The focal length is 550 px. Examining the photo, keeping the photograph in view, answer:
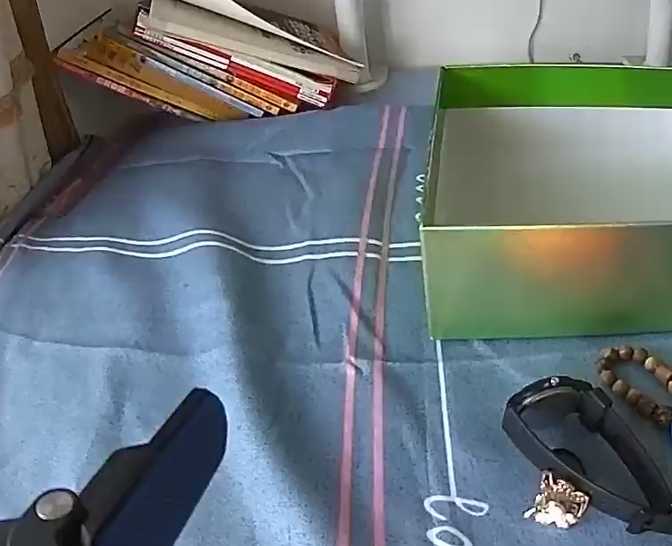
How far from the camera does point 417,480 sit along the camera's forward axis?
0.220 m

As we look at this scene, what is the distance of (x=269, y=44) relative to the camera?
1.585ft

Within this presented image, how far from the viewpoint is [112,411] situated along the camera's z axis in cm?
27.9

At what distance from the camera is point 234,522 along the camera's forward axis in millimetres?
218

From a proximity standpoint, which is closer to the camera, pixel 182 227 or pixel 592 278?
pixel 592 278

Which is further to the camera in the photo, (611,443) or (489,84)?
(489,84)

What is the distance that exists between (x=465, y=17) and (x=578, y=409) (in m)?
0.514

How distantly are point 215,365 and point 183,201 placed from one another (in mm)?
186

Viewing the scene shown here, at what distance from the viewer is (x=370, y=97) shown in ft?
1.805

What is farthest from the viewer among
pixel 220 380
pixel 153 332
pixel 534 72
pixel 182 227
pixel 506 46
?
pixel 506 46

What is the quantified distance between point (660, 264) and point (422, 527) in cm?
15.7

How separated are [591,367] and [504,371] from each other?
0.144 ft

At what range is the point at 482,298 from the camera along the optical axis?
9.87 inches

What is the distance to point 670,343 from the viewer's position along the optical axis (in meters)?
0.240

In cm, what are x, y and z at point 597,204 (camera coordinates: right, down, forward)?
(17.6, -4.6, 33.7)

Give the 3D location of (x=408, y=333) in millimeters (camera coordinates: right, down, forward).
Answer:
(38, 32, 286)

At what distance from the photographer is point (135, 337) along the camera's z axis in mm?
323
